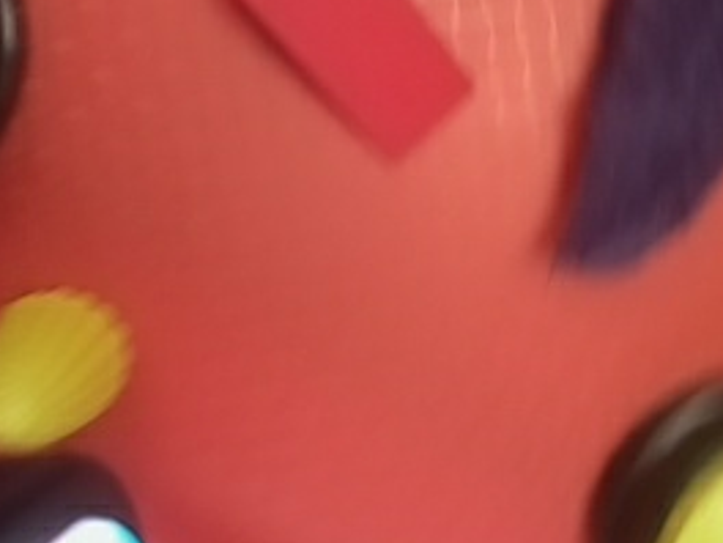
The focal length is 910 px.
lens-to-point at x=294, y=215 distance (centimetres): 23.1
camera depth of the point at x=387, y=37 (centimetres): 21.1
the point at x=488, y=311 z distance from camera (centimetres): 23.7
